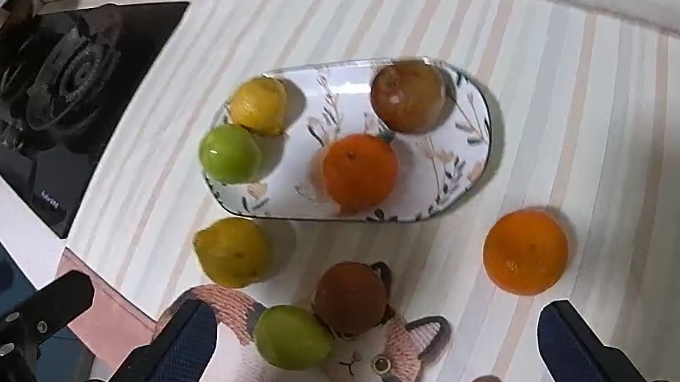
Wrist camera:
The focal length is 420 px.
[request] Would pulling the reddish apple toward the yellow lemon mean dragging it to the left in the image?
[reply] Yes
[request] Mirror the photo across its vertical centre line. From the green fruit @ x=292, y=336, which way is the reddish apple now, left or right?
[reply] Left
